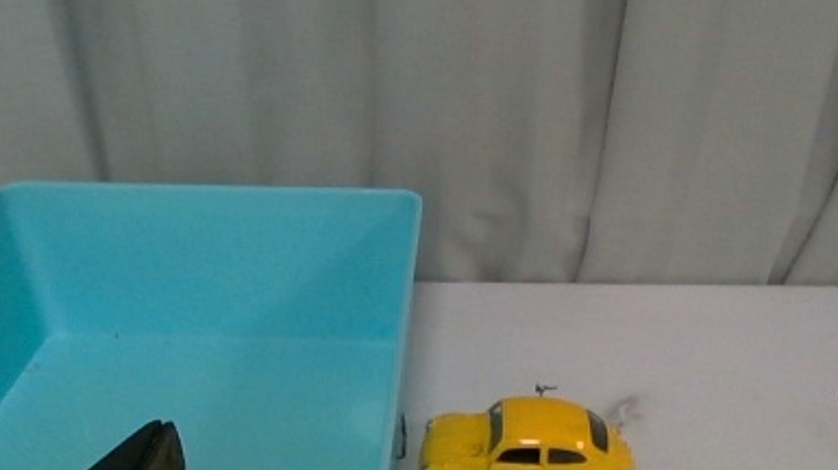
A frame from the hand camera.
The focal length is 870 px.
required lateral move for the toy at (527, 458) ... Right.
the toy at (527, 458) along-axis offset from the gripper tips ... 230 millimetres.
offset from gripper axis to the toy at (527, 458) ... Right by 34 millimetres; down by 224 millimetres.
